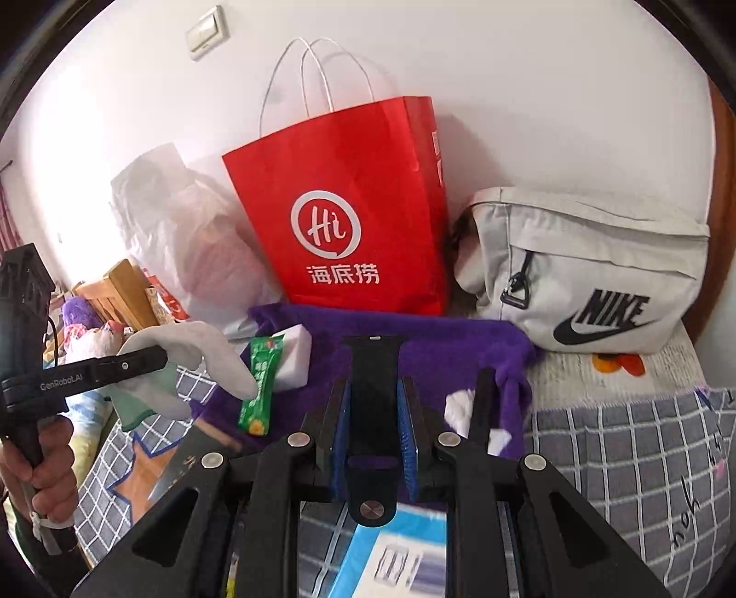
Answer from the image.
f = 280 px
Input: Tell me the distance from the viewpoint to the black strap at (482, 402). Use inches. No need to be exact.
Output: About 10 inches.
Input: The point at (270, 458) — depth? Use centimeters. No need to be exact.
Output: 7 centimeters from the camera.
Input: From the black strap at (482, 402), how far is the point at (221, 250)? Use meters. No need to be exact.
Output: Looks like 0.38 meters.
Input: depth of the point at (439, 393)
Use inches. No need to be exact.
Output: Roughly 11 inches from the viewpoint.
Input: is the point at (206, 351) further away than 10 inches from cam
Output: No
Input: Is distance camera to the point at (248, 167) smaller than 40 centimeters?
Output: Yes
